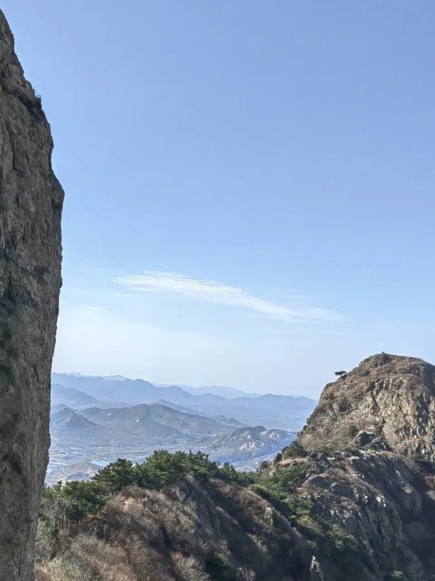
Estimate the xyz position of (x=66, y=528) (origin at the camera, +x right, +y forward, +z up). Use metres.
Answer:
(-6.53, 24.62, -10.28)

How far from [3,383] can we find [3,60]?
5350mm

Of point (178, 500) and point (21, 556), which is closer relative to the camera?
point (21, 556)

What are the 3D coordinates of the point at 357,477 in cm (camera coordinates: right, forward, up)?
(1114, 4778, -1507)

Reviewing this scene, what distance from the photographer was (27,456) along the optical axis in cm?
719

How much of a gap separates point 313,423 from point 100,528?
4574 cm

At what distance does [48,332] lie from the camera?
862 cm

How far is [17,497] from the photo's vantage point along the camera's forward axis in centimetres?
711

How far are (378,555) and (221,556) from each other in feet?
56.6

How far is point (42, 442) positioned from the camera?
8.15 m

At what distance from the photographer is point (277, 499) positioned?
132ft

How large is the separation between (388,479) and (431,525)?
4.81 meters

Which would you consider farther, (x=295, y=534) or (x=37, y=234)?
(x=295, y=534)

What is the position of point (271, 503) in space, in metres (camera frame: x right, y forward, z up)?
(3.55, 38.92, -14.18)

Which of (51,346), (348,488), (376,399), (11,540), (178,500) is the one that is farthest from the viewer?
(376,399)

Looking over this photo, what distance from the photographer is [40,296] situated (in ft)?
28.0

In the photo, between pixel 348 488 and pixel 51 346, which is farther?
pixel 348 488

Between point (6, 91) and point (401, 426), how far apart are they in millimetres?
59972

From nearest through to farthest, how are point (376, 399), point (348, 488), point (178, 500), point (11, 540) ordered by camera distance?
point (11, 540), point (178, 500), point (348, 488), point (376, 399)

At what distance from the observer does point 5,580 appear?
6876 millimetres

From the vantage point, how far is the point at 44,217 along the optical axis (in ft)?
30.2

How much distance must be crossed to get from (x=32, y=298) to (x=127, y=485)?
25468 millimetres

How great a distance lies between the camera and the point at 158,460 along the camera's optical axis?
35167 millimetres
